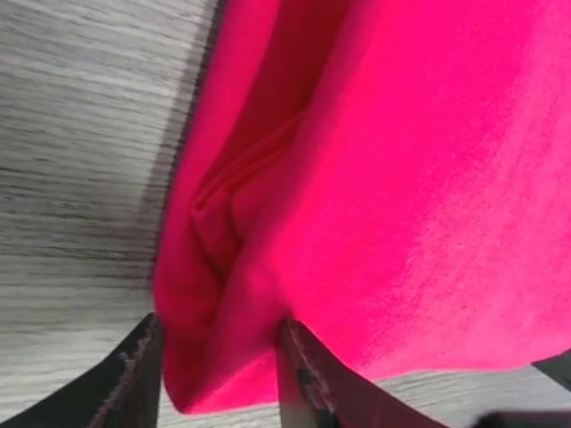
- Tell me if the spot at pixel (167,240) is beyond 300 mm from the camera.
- No
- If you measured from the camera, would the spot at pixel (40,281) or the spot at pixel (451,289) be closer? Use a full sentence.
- From the camera's viewpoint, the closer of the spot at pixel (40,281) and the spot at pixel (451,289) is the spot at pixel (40,281).
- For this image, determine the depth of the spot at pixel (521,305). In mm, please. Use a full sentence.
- The distance between the lens and the spot at pixel (521,305) is 206 mm.
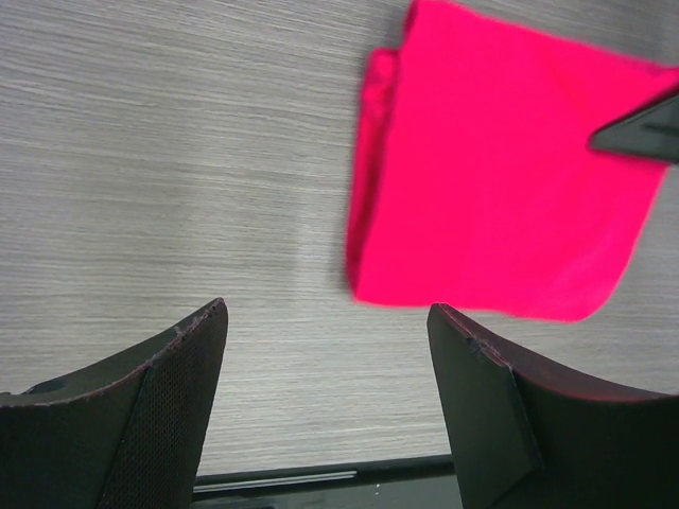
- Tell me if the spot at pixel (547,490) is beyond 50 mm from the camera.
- Yes
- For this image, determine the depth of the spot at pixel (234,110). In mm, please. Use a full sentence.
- The distance between the lens and the spot at pixel (234,110) is 296 mm.
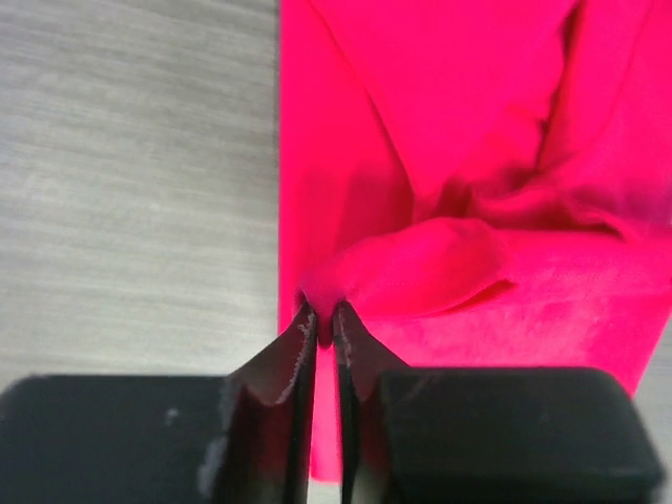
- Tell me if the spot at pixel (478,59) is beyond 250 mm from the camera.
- No
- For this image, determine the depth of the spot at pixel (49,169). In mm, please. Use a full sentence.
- The distance between the lens and the spot at pixel (49,169) is 188 mm.
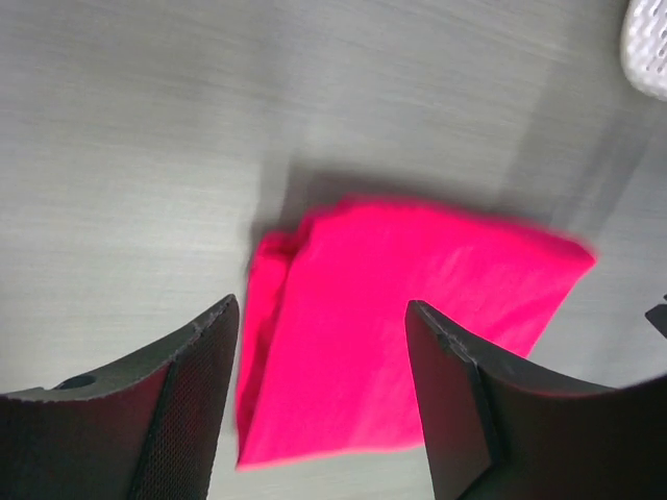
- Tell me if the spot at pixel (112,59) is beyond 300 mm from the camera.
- No
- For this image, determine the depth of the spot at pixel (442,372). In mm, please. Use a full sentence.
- The distance between the lens and the spot at pixel (442,372) is 101 mm.
